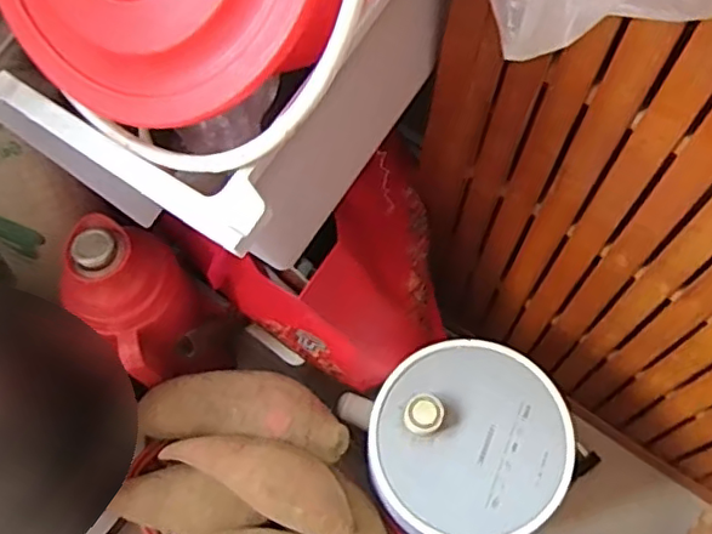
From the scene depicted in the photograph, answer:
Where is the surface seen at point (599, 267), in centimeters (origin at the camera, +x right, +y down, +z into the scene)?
(23.6, 0.1, 66.7)

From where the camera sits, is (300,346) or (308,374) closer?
(300,346)

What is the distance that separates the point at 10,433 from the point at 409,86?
485 millimetres

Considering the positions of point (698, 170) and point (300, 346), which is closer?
point (698, 170)

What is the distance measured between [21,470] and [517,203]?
1.813 ft

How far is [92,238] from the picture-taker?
672 millimetres

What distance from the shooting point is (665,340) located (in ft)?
2.266

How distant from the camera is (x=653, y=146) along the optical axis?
0.513 metres

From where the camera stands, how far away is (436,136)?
0.677 meters

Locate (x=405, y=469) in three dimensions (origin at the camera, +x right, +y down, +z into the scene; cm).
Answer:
(4.7, 19.3, 65.8)

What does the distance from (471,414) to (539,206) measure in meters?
0.210

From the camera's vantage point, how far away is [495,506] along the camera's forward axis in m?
0.641

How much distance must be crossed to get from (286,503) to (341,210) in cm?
28.7

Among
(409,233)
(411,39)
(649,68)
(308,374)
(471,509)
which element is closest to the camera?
(649,68)

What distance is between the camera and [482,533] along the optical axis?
636 millimetres

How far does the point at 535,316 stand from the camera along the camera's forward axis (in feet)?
2.700

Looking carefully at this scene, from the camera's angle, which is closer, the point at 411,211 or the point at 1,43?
the point at 1,43

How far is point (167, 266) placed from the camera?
722mm

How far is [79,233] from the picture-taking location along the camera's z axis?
67.5 centimetres

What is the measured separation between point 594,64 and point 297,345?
439 millimetres

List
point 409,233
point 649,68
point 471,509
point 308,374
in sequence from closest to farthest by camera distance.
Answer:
point 649,68 → point 471,509 → point 409,233 → point 308,374

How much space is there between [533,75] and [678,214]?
0.161 metres

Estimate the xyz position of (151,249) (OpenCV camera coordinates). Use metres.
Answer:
(-0.208, -0.018, 0.702)
